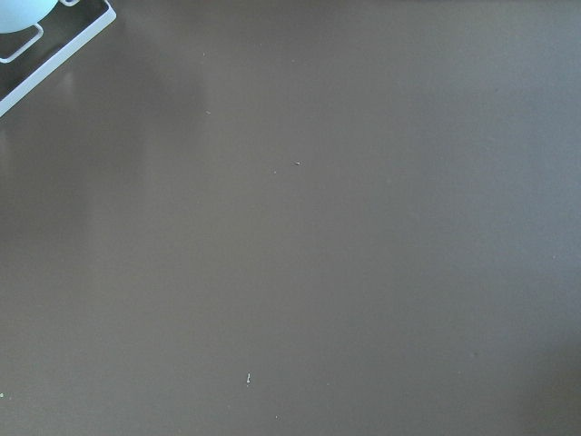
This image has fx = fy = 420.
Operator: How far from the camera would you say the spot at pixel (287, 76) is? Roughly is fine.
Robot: 376 millimetres
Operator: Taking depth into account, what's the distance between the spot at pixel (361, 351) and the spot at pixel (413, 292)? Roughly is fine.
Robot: 69 millimetres
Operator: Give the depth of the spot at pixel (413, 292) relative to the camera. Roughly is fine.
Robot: 375 millimetres
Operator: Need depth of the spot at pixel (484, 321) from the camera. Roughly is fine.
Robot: 379 millimetres
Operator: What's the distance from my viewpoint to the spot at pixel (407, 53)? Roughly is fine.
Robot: 385 millimetres
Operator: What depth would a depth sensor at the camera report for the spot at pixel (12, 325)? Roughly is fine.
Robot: 351 millimetres
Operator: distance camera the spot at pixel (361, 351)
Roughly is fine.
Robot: 370 millimetres
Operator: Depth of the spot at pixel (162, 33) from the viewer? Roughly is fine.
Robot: 371 millimetres
